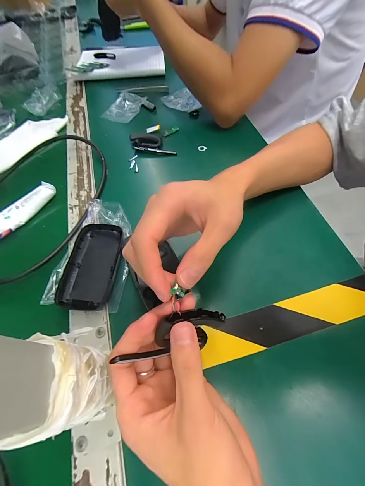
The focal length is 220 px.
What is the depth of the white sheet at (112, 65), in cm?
53.2
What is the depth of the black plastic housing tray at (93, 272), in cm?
26.4
